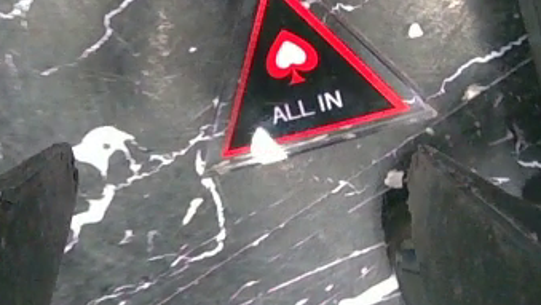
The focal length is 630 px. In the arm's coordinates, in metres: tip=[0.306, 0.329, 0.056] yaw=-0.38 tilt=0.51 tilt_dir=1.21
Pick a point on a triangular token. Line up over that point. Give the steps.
Triangular token: pixel (310, 87)
Going straight down, the gripper lands at: (240, 105)
Error right in the picture ~ 0.020 m
Error up in the picture ~ 0.006 m
Picture right, in the arm's axes = (cos(yaw), sin(yaw)) = (cos(-0.38), sin(-0.38)) = (0.929, -0.371)
Picture up, in the arm's axes = (-sin(yaw), cos(yaw)) = (0.371, 0.929)
Move = error right * picture right + error up * picture up = 0.020 * (0.929, -0.371) + 0.006 * (0.371, 0.929) = (0.021, -0.002) m
New position = tip + move = (0.306, 0.329) + (0.021, -0.002) = (0.327, 0.327) m
Length of the move = sqrt(0.021**2 + (-0.002)**2) = 0.021 m
Lined up already (within 0.02 m)? 0.021 >= 0.02, so no
